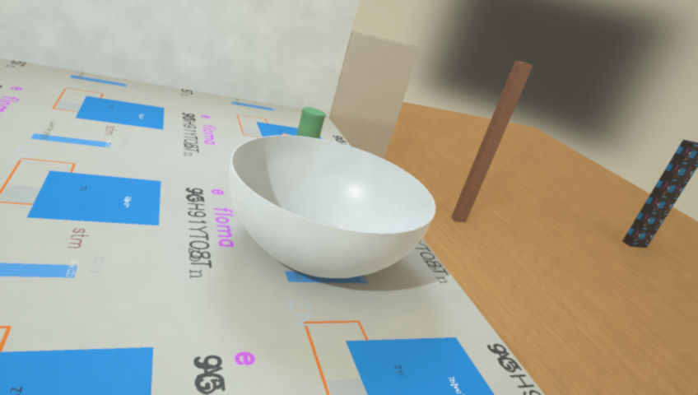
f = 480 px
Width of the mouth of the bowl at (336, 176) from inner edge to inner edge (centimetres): 22.0
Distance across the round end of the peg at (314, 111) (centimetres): 3.3
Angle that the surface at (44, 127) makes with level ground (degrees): 0
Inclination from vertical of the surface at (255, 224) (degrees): 18
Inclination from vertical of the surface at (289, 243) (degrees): 18
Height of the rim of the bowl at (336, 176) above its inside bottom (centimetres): 8.8
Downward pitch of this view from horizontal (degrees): 25
